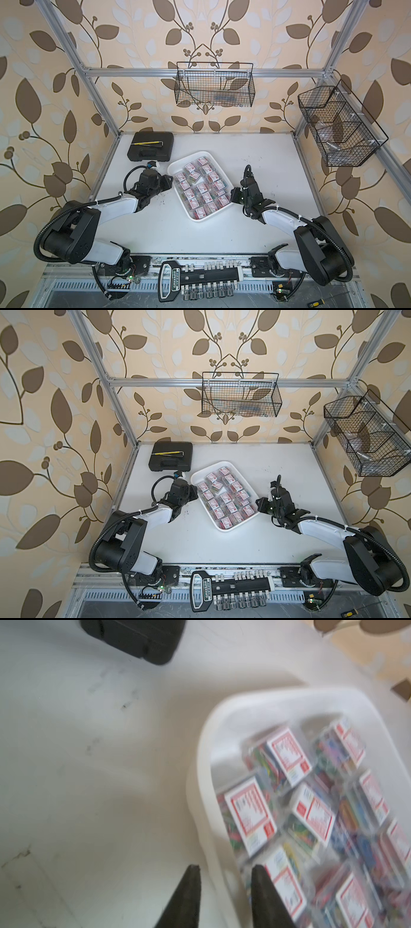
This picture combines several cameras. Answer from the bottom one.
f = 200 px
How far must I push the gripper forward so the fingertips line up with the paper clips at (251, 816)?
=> 4.6 cm
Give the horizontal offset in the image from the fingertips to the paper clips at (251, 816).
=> 1.7 cm to the right
